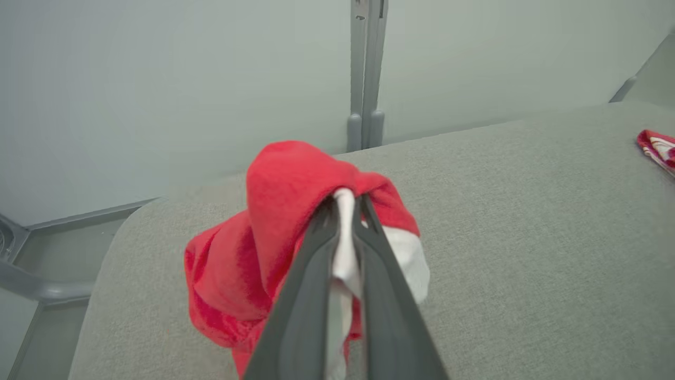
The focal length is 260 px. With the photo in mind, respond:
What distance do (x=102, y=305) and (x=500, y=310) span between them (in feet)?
1.402

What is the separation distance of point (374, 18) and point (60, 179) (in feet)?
2.777

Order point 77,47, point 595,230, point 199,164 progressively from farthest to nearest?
1. point 199,164
2. point 77,47
3. point 595,230

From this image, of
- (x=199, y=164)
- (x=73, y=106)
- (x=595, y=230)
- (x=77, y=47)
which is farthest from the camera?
(x=199, y=164)

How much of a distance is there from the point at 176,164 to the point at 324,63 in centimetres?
46.4

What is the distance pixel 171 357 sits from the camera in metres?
0.239

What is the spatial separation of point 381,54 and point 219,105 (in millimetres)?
391

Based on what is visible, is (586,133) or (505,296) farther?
(586,133)

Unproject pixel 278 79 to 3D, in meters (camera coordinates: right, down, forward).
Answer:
(-0.131, -0.230, 0.579)

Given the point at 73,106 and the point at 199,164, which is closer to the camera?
the point at 73,106

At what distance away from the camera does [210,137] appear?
643 mm

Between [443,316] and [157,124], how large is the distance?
671 millimetres

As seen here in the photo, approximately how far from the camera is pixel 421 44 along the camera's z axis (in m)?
0.595

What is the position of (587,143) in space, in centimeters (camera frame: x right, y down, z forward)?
(42.6, -6.5, 42.4)

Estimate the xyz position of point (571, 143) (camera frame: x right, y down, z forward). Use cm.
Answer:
(39.9, -6.5, 42.6)

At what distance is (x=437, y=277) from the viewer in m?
0.276

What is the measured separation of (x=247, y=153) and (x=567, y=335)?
0.700 m

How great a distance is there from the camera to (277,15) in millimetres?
487

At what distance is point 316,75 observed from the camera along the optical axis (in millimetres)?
596

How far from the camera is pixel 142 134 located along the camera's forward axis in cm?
59.3

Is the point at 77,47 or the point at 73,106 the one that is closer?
the point at 77,47

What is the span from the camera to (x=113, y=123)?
1.825ft

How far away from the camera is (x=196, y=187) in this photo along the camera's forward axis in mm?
400
